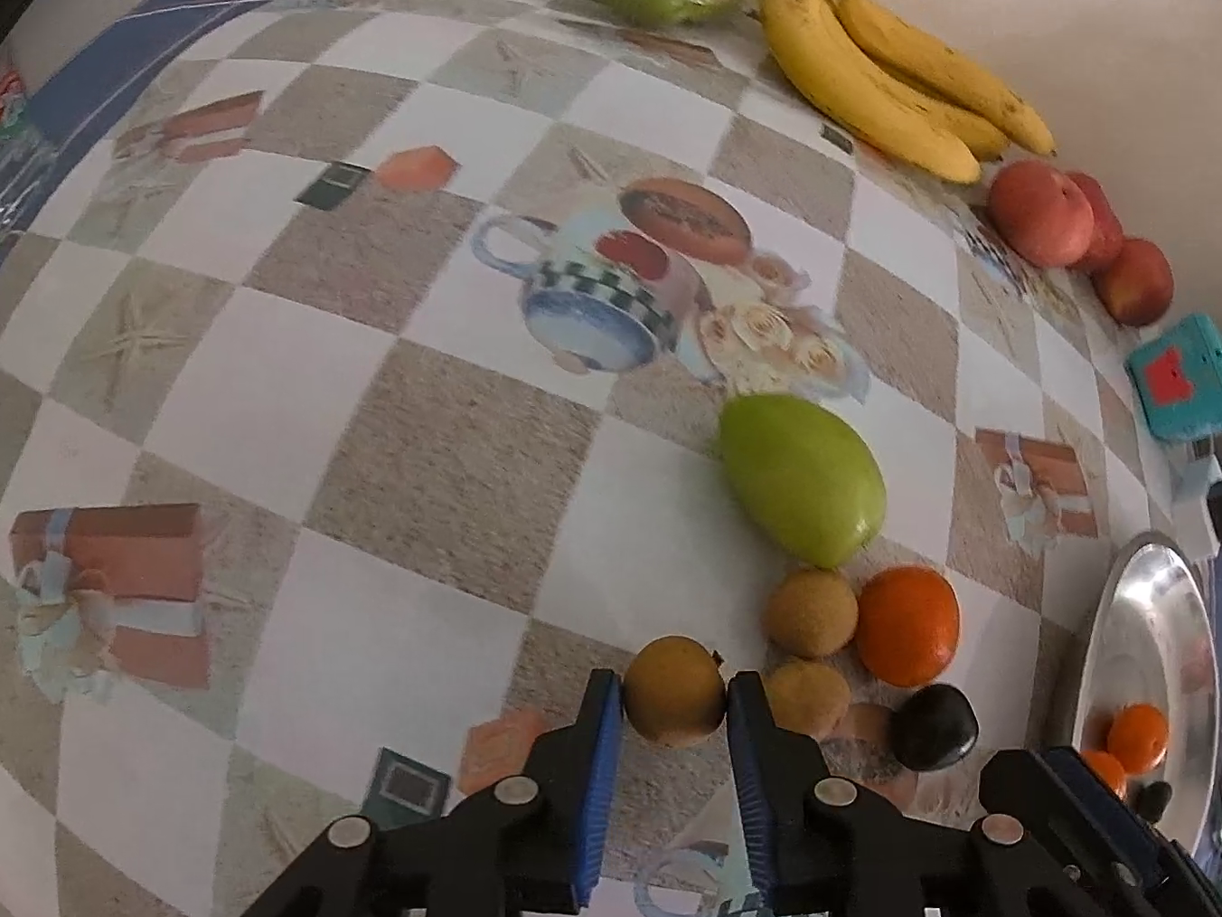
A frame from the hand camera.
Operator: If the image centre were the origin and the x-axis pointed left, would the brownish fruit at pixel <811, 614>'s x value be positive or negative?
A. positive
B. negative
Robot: B. negative
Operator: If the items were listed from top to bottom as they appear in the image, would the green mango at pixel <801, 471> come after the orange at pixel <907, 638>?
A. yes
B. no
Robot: B. no
